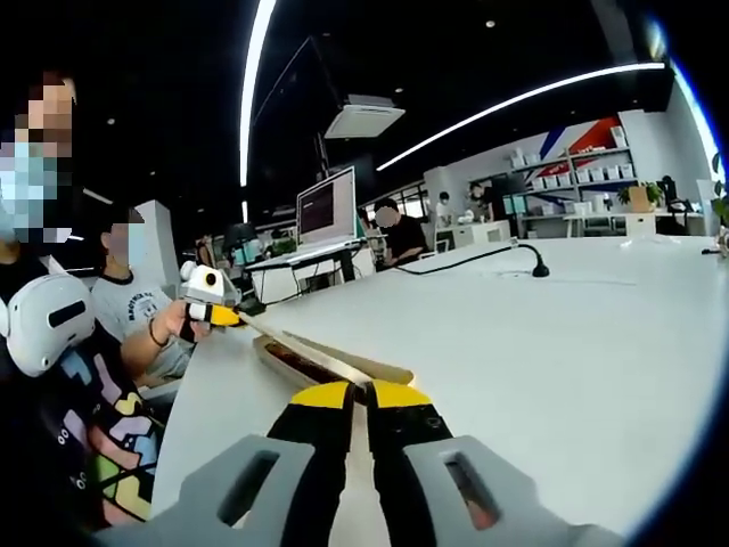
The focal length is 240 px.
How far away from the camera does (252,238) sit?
391.6 centimetres

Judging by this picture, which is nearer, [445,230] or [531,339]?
[531,339]

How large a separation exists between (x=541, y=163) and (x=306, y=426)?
525.3cm

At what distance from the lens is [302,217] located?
0.927m

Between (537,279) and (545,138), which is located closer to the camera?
(537,279)

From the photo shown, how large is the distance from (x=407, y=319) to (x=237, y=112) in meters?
3.234

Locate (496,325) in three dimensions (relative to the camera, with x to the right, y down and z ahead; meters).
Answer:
(0.159, 0.063, 0.248)

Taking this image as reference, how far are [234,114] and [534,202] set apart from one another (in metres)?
5.338

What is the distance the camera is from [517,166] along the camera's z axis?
371.5 centimetres

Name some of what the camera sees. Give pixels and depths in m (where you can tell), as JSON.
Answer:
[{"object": "black cable", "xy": [540, 270]}, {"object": "white bench", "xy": [548, 342], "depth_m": 0.174}]

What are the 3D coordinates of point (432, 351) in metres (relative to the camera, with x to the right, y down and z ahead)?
(0.074, 0.083, 0.234)

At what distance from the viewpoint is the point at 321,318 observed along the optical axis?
0.434 metres

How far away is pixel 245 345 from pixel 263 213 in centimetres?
532.0

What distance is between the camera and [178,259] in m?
4.440

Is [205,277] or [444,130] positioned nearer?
[205,277]

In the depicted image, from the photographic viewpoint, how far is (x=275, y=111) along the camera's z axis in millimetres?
809

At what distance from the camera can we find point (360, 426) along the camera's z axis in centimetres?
14.7

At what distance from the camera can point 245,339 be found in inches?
15.35
